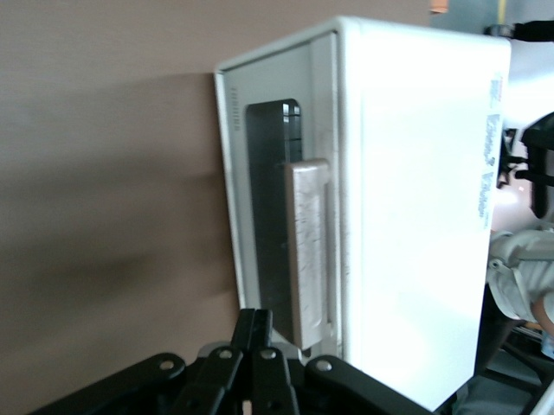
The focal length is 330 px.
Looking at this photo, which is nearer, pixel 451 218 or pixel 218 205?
pixel 451 218

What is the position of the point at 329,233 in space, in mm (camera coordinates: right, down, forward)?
(33, 17, 225)

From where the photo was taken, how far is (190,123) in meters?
0.349

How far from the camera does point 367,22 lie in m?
0.194

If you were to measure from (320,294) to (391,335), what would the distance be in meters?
0.082

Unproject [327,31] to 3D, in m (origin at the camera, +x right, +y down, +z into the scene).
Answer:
(0.027, -0.102, 0.191)

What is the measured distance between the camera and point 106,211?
12.57 inches

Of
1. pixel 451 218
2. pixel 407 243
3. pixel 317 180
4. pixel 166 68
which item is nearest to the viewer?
pixel 317 180

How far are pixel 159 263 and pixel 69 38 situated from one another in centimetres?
22.3

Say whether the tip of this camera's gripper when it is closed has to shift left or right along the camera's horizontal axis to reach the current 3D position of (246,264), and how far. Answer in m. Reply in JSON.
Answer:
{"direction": "left", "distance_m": 0.029}

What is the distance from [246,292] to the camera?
38.8cm

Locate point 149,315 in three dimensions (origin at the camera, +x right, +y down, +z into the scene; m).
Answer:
(-0.143, 0.117, 0.361)

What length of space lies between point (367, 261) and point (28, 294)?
11.66 inches

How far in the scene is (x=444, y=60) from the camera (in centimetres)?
24.2

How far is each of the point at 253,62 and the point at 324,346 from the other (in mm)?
233

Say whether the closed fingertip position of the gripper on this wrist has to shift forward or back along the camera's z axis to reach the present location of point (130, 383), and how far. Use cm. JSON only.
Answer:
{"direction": "back", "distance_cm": 6.3}

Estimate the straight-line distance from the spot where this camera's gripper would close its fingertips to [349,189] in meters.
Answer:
0.100

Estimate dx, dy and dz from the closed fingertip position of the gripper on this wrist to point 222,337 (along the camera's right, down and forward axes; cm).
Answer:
(-6.4, 11.1, 26.6)

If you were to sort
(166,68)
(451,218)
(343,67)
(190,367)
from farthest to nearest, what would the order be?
(166,68) > (451,218) > (343,67) > (190,367)

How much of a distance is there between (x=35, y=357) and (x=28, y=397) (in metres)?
0.039

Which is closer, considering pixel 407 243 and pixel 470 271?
pixel 407 243

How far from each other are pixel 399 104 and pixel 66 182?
0.935ft

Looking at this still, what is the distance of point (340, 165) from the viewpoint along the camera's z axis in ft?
0.683

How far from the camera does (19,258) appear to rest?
0.287 metres

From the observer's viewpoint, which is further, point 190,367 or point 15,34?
point 15,34

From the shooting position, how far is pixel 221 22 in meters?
0.349

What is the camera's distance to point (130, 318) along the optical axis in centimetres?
35.0
